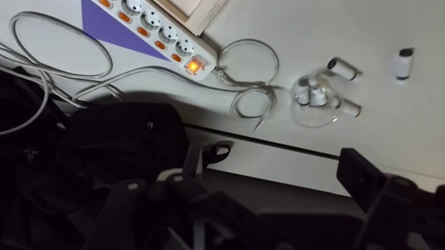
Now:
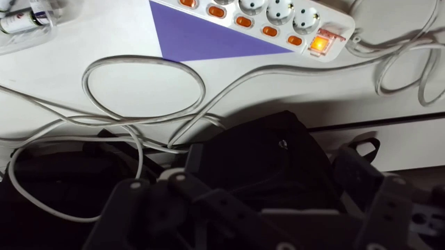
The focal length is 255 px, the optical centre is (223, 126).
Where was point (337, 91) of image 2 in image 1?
[208, 103]
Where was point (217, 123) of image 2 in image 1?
[116, 95]
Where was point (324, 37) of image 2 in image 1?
[196, 63]
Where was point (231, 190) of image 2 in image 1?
[98, 143]
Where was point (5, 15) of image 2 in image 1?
out of view
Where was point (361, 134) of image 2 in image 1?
[222, 140]
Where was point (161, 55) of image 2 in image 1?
[82, 28]
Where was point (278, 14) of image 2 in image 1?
[169, 36]
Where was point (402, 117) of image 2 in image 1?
[251, 137]
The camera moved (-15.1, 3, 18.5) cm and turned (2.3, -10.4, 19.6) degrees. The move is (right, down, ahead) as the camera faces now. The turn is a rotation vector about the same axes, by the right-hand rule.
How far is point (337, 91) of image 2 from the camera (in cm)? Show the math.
Match in image 1: (208, 103)
Lens distortion: small
With the camera's turn undone = (208, 103) rotated by (-2.3, 10.4, -19.6) degrees = (248, 112)
Disparity in x = 248 - 337 = -89 px
Pixels from centre = 248 - 223 = 25 px
Depth = (focal length * move right - pixels from centre * move ahead) / disparity = (255 * (-15.1) - 25 * 18.5) / (-89) = (-3850.5 - 462.5) / (-89) = -4313 / (-89) = 48.5 cm
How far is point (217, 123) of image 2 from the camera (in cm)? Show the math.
Match in image 1: (116, 95)
Lens distortion: small
With the camera's turn undone = (116, 95) rotated by (-2.3, 10.4, -19.6) degrees = (164, 135)
Disparity in x = 164 - 217 = -53 px
Pixels from centre = 164 - 223 = -59 px
Depth = (focal length * move right - pixels from centre * move ahead) / disparity = (255 * (-15.1) - (-59) * 18.5) / (-53) = (-3850.5 - (-1091.5)) / (-53) = -2759 / (-53) = 52.1 cm
